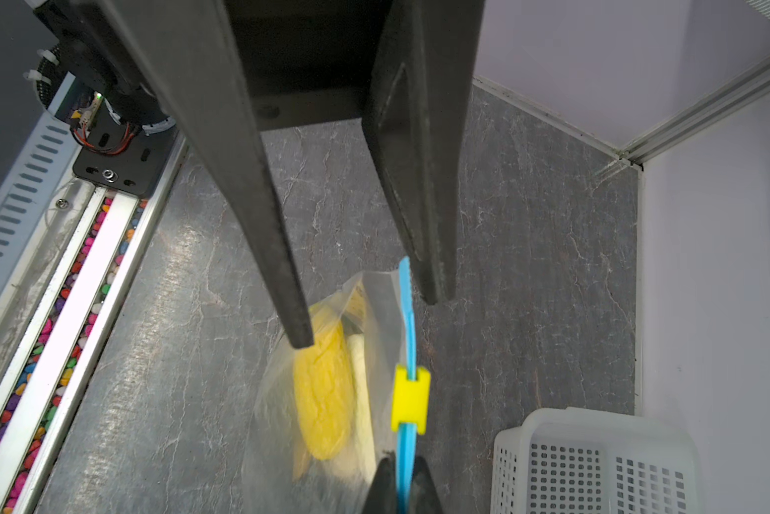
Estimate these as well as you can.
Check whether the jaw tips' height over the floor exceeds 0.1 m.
Yep
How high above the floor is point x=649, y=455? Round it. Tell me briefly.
Relative to the floor, the height of point x=649, y=455 is 0.06 m.
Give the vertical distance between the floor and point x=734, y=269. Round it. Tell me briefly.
Relative to the floor, the height of point x=734, y=269 is 0.12 m.
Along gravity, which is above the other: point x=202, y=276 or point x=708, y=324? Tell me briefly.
The one that's higher is point x=708, y=324.
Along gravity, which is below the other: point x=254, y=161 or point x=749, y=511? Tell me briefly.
The one that's lower is point x=749, y=511.
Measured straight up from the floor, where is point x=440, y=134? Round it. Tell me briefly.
Relative to the floor, the height of point x=440, y=134 is 0.34 m.
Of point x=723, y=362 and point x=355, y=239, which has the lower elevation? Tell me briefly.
Of point x=723, y=362 and point x=355, y=239, point x=355, y=239 is lower.
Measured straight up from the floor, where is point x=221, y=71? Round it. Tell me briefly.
Relative to the floor, the height of point x=221, y=71 is 0.35 m.
